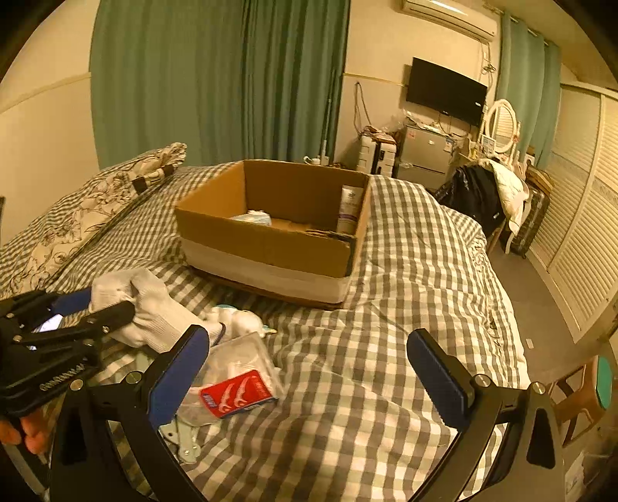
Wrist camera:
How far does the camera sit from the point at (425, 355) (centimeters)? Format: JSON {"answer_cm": 8.3}
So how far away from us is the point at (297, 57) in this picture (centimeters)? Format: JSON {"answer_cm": 154.0}
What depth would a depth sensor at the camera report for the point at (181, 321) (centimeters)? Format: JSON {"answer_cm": 17.1}
